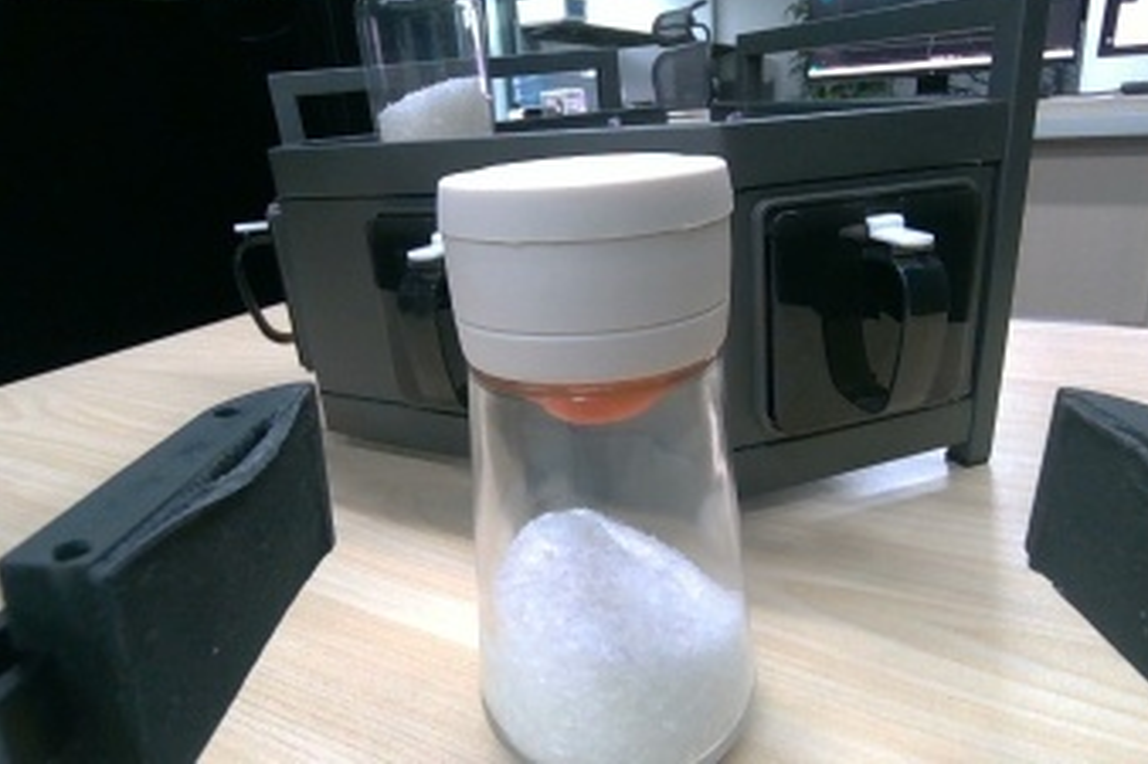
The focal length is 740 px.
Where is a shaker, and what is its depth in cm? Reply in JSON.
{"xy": [602, 460], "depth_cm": 14.0}
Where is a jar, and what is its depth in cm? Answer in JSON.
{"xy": [422, 59], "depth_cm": 33.2}
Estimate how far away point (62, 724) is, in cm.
5.8
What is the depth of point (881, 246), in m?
0.230
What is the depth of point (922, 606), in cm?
22.7
